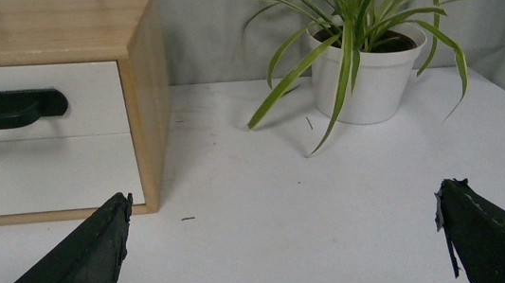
Relative to the end effector, the drawer at 24,176 falls on the left.
In this image, the depth of the drawer at 24,176 is roughly 40.3cm.
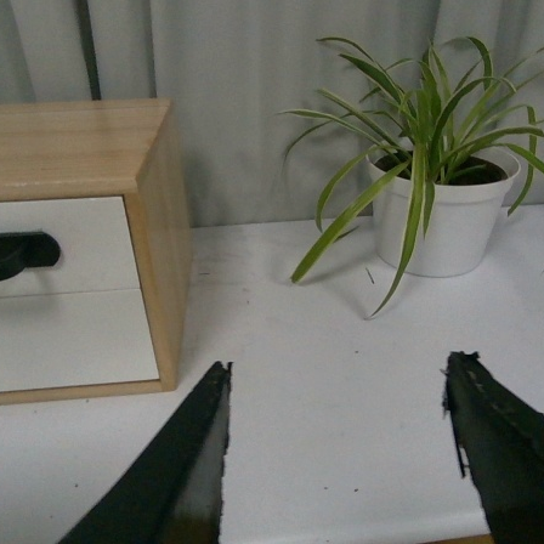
Relative to the end effector, the drawer at 28,343 falls on the left.
In this image, the depth of the drawer at 28,343 is roughly 40.5cm.
